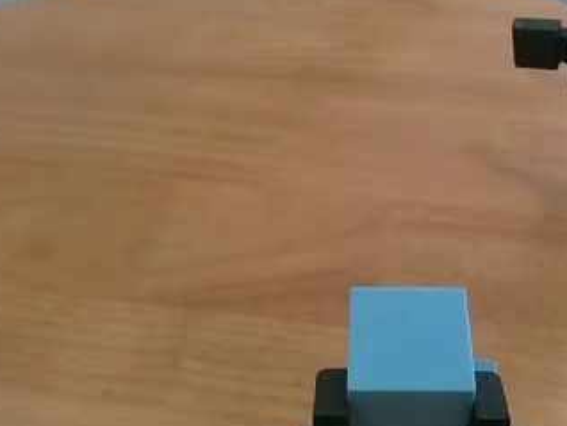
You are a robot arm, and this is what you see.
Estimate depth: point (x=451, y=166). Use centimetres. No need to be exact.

Roughly 34 centimetres.

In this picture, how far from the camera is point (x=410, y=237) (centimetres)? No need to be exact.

It's roughly 31 centimetres from the lens.

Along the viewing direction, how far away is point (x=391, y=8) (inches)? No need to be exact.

It's roughly 18 inches from the lens.

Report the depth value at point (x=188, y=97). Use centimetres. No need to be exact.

Point (x=188, y=97) sits about 40 centimetres away.

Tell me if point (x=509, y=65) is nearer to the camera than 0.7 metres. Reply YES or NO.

YES

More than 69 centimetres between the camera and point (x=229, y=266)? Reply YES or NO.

NO

